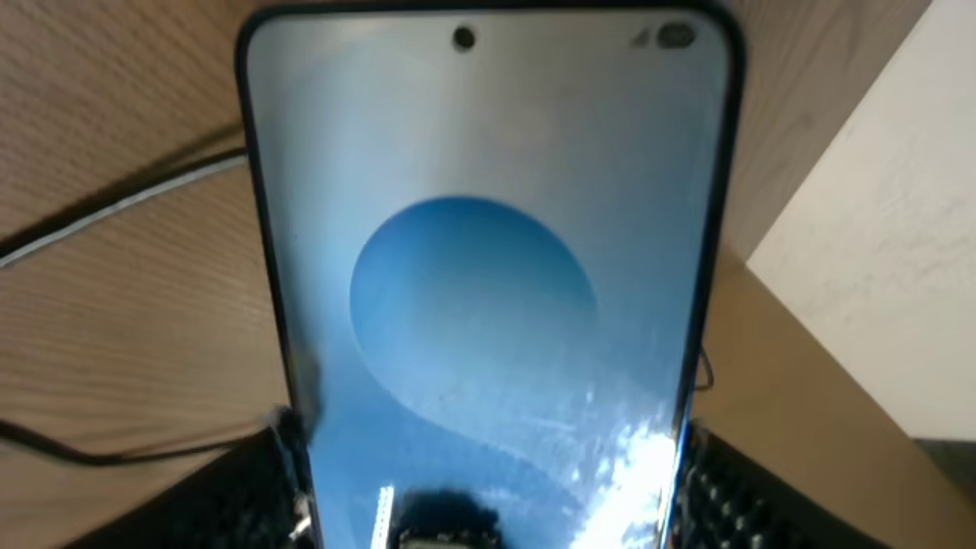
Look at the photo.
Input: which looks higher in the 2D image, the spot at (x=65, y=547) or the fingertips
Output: the fingertips
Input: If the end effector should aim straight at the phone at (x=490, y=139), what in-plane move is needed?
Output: right: 0.001 meters, up: 0.058 meters
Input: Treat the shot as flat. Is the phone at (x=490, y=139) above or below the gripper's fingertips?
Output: above
